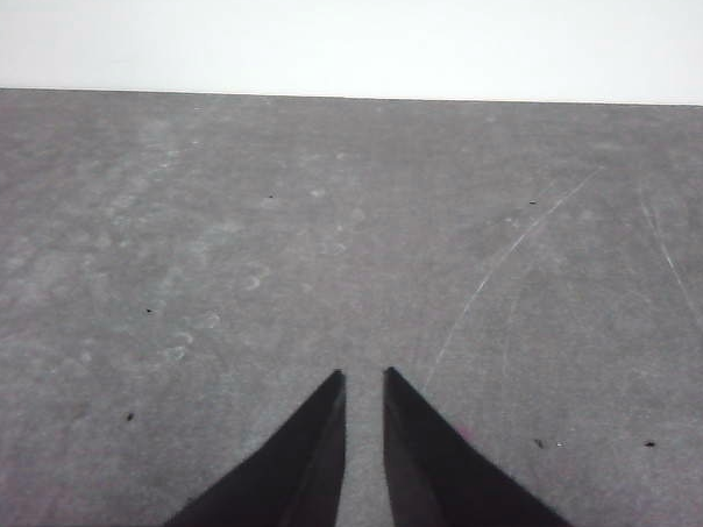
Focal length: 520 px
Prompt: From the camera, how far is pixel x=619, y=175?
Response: Roughly 509 mm.

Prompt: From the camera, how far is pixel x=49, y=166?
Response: Roughly 502 mm.

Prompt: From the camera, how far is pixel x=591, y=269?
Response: Roughly 374 mm.

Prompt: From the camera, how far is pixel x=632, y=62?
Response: Roughly 637 mm.

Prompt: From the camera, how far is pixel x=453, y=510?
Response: Roughly 69 mm.

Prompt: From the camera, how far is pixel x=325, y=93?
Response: Roughly 681 mm.

